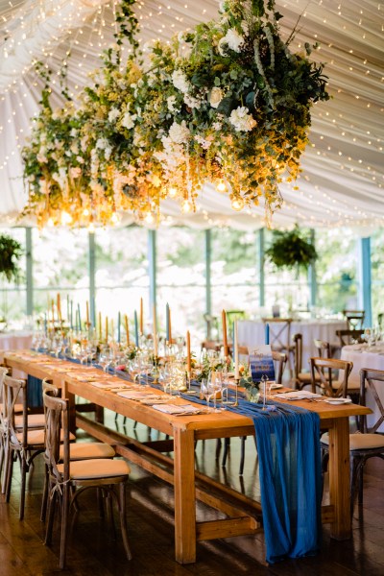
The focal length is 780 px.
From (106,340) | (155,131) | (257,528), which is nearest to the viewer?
(257,528)

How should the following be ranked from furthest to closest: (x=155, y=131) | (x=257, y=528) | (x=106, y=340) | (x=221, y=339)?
(x=221, y=339) → (x=106, y=340) → (x=155, y=131) → (x=257, y=528)

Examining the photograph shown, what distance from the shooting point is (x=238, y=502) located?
4.94 meters

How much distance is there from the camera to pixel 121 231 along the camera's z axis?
13812 mm

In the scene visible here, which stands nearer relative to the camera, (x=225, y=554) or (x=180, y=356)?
(x=225, y=554)

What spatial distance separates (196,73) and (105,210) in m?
2.86

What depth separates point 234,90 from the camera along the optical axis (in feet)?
16.3

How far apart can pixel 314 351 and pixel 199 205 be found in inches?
120

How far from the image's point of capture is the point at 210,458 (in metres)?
7.02

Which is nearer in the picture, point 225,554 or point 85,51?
point 225,554

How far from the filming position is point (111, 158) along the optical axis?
6637mm

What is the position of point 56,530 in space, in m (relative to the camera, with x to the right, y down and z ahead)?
(-0.88, 1.58, 5.08)

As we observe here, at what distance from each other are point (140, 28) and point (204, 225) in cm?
674

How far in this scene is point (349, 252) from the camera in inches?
602

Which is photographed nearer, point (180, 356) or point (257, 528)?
point (257, 528)

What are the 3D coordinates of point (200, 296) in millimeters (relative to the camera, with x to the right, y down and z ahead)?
(152, 152, 14516)

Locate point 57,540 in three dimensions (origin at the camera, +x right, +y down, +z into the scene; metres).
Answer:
(-0.84, 1.57, 4.86)

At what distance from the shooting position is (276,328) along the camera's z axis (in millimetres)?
11844

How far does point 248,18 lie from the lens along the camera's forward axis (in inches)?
191

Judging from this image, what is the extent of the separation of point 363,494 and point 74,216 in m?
4.17

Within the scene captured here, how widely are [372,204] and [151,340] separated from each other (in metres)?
6.06

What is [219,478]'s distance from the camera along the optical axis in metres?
6.27

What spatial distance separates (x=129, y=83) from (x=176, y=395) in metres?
2.70
